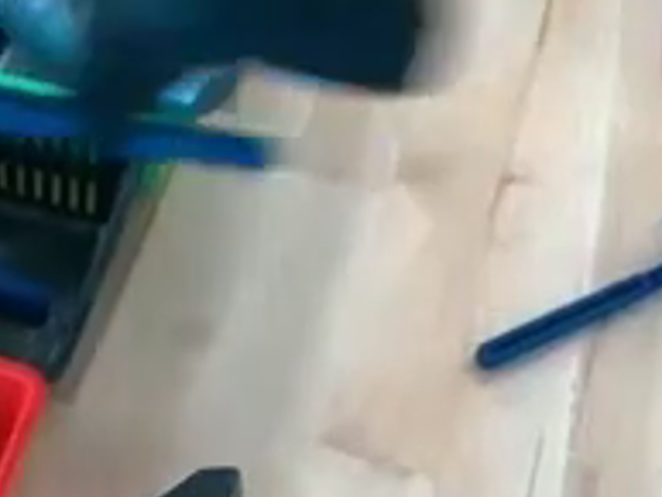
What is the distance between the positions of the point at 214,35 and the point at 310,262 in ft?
0.731

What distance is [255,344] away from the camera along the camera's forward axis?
1.441 feet

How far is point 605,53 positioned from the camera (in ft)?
1.935

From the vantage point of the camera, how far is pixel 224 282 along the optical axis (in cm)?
45.5

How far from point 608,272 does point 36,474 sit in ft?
0.869

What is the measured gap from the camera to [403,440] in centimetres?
42.8

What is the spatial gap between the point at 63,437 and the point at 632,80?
34.8cm

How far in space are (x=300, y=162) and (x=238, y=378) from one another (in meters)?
0.118

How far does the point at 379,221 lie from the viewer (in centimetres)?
49.2

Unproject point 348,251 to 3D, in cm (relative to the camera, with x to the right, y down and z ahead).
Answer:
(0.8, 0.2, 47.8)

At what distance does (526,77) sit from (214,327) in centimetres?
22.4

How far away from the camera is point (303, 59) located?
0.264m

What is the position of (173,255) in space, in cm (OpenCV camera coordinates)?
(-6.4, 0.3, 45.8)

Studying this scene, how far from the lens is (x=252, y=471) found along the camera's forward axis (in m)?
0.405

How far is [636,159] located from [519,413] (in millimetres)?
166

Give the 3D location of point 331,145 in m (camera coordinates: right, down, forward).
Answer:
(0.000, -0.046, 0.513)

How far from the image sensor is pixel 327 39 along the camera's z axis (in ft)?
0.859

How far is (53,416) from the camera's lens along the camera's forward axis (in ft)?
1.332
